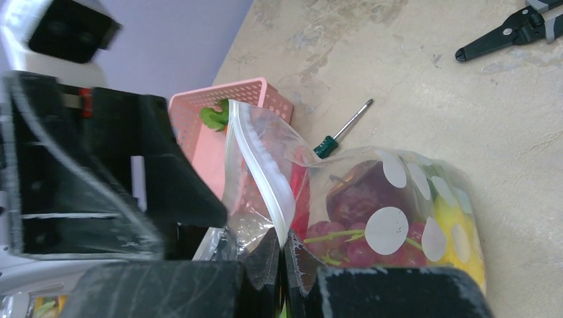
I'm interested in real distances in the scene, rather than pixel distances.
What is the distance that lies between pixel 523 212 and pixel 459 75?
161mm

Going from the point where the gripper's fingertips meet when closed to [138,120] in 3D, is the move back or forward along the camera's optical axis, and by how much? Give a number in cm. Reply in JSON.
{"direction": "forward", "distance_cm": 8.0}

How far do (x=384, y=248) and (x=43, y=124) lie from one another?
0.196 meters

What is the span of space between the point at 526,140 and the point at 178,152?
1.044ft

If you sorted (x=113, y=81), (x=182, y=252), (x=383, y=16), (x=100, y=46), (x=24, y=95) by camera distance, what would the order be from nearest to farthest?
(x=24, y=95), (x=100, y=46), (x=383, y=16), (x=182, y=252), (x=113, y=81)

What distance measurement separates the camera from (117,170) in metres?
0.203

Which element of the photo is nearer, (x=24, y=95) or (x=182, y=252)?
(x=24, y=95)

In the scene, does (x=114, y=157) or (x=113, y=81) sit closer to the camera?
(x=114, y=157)

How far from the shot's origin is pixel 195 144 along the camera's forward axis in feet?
2.141

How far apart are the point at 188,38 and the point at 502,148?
613 mm

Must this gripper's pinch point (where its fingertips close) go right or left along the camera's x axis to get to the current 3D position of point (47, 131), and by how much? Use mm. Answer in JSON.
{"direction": "left", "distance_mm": 122}

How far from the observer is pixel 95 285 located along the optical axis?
0.105 feet

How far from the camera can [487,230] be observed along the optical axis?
276mm

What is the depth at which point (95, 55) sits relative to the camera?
20.4cm

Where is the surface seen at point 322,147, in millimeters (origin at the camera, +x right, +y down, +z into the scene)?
(50, -21, 406)

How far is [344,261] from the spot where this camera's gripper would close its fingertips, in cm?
3.6

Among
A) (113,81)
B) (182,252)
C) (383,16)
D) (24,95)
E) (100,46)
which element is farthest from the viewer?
(113,81)

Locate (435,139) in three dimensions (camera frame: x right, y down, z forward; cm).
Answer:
(17.1, -2.6, 32.7)

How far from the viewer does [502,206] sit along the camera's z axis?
273mm

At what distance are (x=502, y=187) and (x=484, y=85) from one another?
0.112 meters

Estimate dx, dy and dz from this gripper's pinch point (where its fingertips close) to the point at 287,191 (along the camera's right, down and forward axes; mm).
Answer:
(3, -23, -17)

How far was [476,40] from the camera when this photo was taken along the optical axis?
0.317m

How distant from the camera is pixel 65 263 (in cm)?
38.7

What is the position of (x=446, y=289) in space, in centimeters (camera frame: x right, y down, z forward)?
(1.8, 1.4, 3.2)

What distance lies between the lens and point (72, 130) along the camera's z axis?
0.521ft

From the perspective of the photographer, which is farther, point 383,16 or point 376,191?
point 383,16

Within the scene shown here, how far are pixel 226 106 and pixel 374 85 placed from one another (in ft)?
0.914
